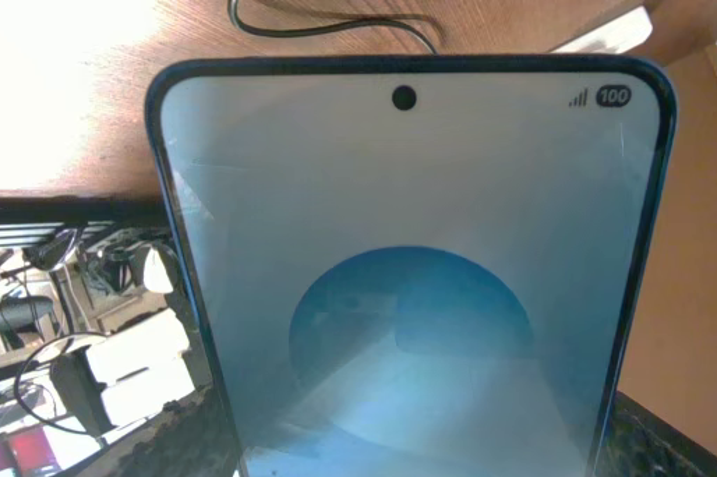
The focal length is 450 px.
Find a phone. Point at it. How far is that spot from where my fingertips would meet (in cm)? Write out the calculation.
Where the fingertips would meet: pixel (418, 412), depth ≈ 9.5 cm
Phone: pixel (412, 195), depth ≈ 6.8 cm
Forward = object depth − fingertip depth = 6.8 − 9.5 = -2.7 cm
Right of the fingertips ≈ -0.1 cm
Down from the fingertips ≈ -4.2 cm
Distance = √(forward² + right² + down²) = √((-2.7)² + (-0.1)² + (-4.2)²) = 5.0 cm
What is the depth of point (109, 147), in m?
0.340
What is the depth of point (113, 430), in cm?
56.2
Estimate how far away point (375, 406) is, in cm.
8.5
